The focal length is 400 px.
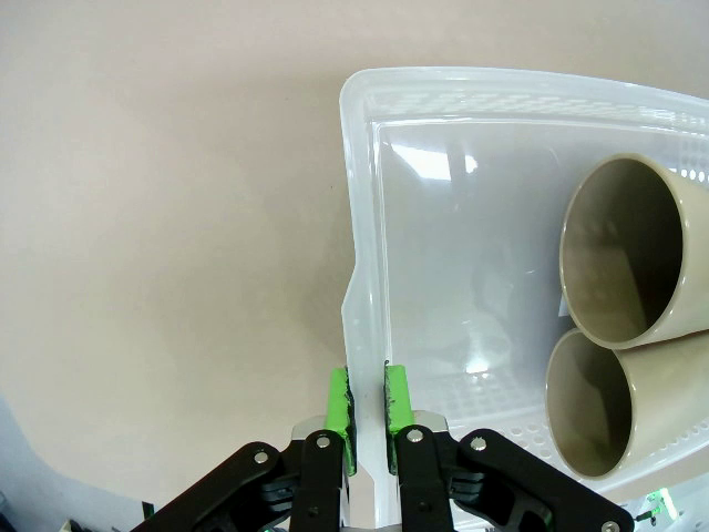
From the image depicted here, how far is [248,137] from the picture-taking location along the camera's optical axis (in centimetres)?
20.5

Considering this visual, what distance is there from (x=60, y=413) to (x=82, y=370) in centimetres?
9.1

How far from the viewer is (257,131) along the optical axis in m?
0.20

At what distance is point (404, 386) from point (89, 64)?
0.848ft

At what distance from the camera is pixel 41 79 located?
19.3 cm

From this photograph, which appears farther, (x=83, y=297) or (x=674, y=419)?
(x=83, y=297)

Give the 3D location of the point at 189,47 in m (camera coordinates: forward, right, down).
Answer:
(0.187, -0.092, -0.126)

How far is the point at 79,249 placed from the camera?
239mm

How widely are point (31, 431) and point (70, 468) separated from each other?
0.209 feet

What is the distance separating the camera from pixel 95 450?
0.32 m

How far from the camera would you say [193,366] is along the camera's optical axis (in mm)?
265

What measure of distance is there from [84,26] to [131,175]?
0.11 m

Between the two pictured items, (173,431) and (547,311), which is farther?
(173,431)

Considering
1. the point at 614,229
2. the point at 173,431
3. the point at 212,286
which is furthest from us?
the point at 173,431

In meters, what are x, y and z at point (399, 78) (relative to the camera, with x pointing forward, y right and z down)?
(0.112, 0.014, -0.059)

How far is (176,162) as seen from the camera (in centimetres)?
21.3

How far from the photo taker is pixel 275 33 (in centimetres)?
18.4

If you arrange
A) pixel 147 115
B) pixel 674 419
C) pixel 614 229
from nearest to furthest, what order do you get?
1. pixel 674 419
2. pixel 614 229
3. pixel 147 115

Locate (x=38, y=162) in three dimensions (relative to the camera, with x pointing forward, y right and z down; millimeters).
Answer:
(216, -227, -78)

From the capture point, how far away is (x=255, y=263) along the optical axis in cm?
23.3

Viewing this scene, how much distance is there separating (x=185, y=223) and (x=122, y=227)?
0.05 metres

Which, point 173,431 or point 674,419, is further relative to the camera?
point 173,431

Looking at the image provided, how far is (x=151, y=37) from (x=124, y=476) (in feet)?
1.30
